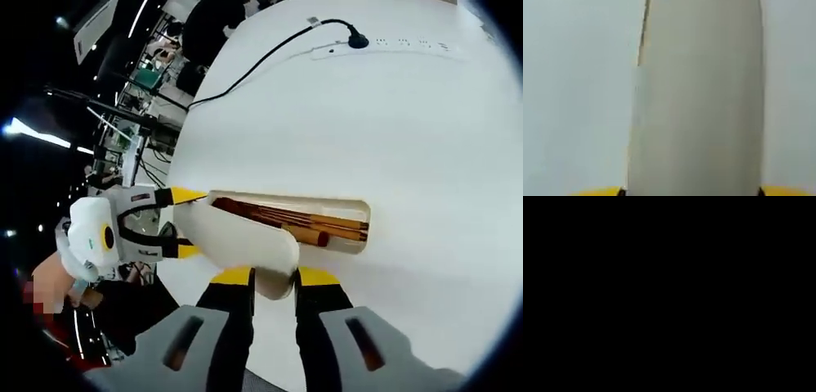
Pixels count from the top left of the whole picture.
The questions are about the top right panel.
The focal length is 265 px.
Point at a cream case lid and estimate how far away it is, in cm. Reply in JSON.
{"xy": [693, 143], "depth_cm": 9.7}
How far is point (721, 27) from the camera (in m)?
0.11
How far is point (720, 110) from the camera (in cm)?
10.1
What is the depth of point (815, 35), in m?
0.19
